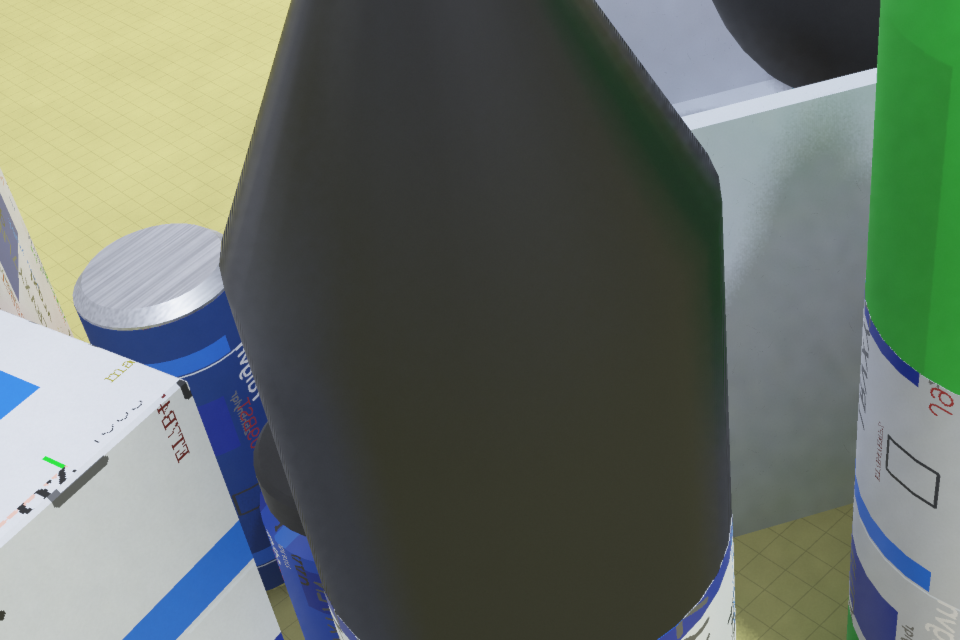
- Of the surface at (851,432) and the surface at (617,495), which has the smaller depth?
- The surface at (617,495).
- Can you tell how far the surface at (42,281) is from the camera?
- 21.5 in.
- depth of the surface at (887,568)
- 13.3 in.
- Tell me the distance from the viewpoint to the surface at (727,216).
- 14.8 in.
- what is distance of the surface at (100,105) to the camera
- 31.5 in.
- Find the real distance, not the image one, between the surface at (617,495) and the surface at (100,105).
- 25.9 in.
